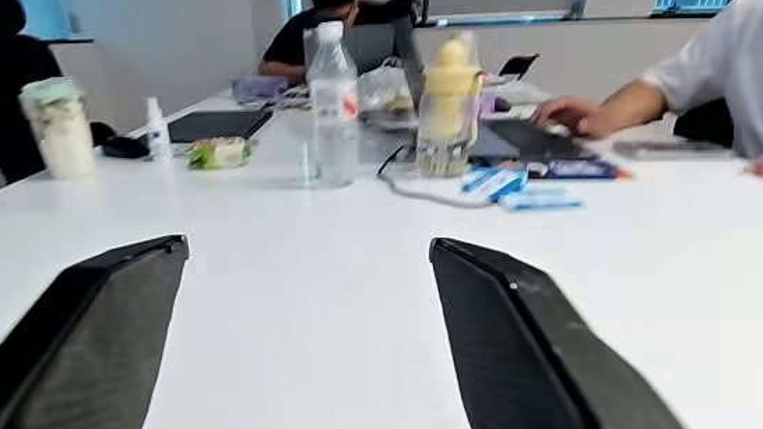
Relative to the camera, the shirt @ [720, 63] sits at a depth of eighty centimetres.
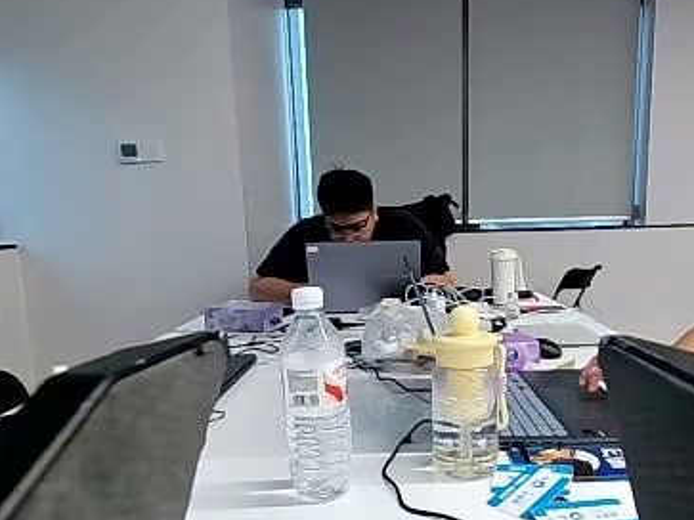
Relative to the camera, the small white bottle @ [314, 392] sits at a depth of fifty-nine centimetres.
